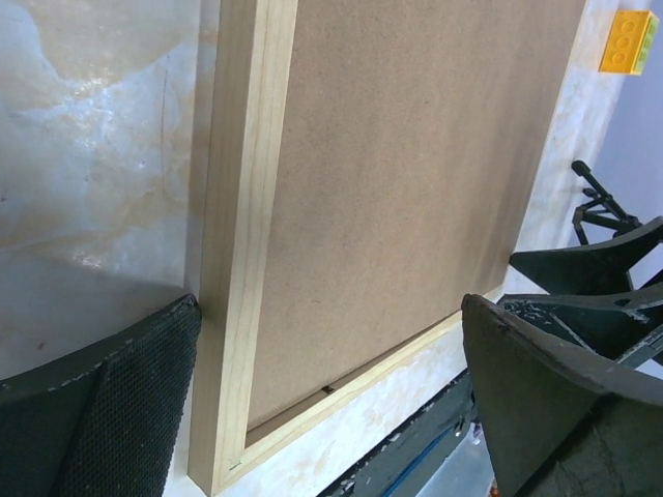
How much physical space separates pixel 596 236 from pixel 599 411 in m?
0.65

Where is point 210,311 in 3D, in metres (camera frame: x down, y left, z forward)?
(0.021, 0.040, 0.148)

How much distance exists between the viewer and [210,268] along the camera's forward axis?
5.70 inches

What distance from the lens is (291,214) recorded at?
0.16 meters

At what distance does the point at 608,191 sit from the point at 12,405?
34.10 inches

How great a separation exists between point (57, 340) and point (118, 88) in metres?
0.07

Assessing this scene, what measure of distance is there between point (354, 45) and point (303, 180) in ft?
0.17

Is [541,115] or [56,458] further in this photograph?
[541,115]

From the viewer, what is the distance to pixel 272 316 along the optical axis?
0.572 ft

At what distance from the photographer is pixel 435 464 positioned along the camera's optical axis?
18.86 inches

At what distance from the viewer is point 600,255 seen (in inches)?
14.52

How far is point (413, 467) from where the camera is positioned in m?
0.42

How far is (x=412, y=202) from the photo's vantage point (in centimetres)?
23.6

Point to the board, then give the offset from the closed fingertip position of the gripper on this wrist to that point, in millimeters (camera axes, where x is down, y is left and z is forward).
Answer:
(402,186), offset (-50, -35, 73)

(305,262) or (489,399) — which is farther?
(305,262)

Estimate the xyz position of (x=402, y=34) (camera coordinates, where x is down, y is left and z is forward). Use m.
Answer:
(-0.088, -0.029, 0.182)

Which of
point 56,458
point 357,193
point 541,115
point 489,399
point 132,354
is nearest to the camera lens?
point 56,458

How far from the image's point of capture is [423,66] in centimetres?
20.2
